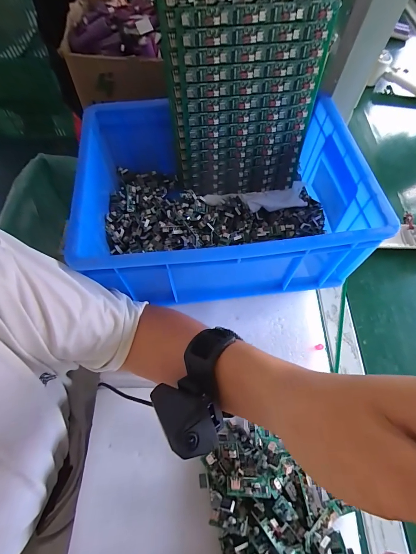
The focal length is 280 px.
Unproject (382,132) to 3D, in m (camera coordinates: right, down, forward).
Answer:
(0.746, -0.620, 1.203)

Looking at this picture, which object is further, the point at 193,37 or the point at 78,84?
the point at 78,84

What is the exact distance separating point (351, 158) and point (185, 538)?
444 mm

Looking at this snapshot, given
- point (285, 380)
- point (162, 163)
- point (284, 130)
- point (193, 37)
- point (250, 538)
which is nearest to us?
point (285, 380)

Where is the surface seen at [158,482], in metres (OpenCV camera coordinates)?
(-0.051, 0.211, 0.289)

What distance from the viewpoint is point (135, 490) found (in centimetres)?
28.6

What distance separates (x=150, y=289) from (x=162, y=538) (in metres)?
0.244

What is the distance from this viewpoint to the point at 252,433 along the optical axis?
293 millimetres

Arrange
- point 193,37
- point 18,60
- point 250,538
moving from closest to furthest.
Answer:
point 250,538 < point 193,37 < point 18,60

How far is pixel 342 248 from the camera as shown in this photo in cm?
29.8

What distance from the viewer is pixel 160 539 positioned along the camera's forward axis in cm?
26.8

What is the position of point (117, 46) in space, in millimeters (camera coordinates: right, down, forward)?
(-141, -359, 435)

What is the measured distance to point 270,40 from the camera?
0.297m

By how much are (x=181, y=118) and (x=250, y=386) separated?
334mm

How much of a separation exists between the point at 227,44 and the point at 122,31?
258mm

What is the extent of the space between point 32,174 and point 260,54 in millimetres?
997

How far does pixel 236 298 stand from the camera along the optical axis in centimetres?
38.2

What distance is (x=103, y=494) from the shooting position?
284 millimetres

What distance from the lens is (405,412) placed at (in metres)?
0.107

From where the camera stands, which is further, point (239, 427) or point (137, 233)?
point (137, 233)

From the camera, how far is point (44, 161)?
103.6cm

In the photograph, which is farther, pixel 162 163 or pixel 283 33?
pixel 162 163

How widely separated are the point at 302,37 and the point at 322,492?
0.473 metres
